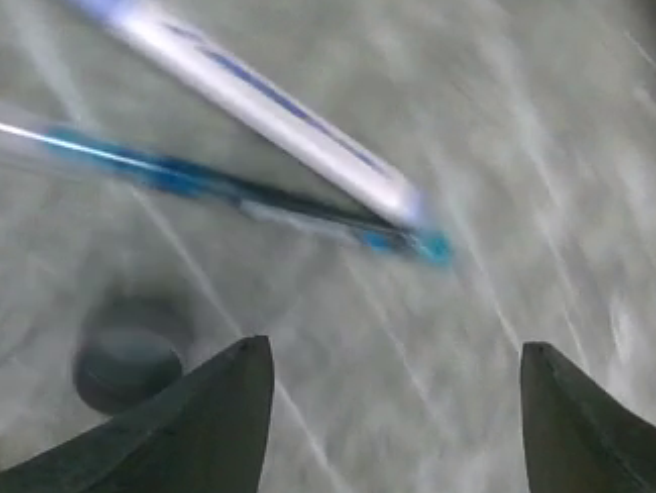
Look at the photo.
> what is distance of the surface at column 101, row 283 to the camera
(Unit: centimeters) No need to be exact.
23 centimeters
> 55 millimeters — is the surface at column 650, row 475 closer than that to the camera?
No
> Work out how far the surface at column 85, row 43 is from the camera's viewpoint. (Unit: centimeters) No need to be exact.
20 centimeters
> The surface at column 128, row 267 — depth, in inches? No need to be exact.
9 inches
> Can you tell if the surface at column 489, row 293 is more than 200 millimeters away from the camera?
Yes
